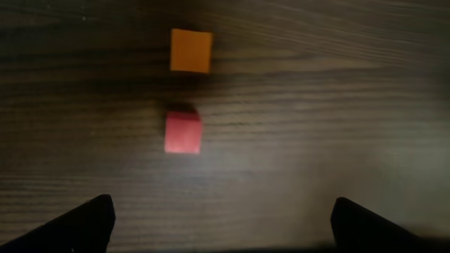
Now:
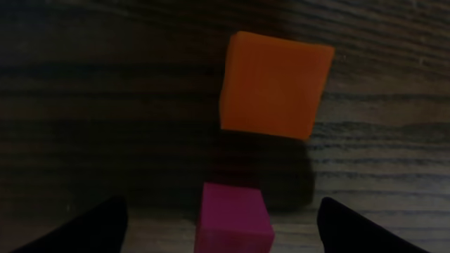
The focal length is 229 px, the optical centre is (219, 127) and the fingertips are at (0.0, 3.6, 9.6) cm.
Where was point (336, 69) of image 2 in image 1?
[225, 46]
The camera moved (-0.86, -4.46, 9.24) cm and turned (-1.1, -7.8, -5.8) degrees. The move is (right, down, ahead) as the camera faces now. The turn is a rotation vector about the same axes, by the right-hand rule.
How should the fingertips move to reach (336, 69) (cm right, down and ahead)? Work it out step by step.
In image 1: (225, 46)
Lens distortion: small
Without the rotation = (225, 46) rotated by (1.1, 7.8, 5.8) degrees = (265, 42)
Parallax in x = 265 - 336 = -71 px
Pixels from centre = 265 - 219 = 46 px
Depth = (focal length × move right - pixels from centre × move ahead) / parallax = (229 × (-0.86) - 46 × 9.24) / (-71) = (-196.94 - 425.04) / (-71) = -621.98 / (-71) = 8.8 cm
Right of the camera = (x - centre x) × depth / focal length = (336 - 219) × 8.8 / 229 = 4.5 cm
Down from the camera = (y - centre y) × depth / focal length = (69 - 127) × 8.8 / 229 = -2.2 cm
Offset = (right, down, depth) - fingertips = (4.5, -2.2, 8.8) - (0.0, 3.6, 9.6) = (4.5, -5.8, -0.8) cm
Is that point where the fingertips would close? no
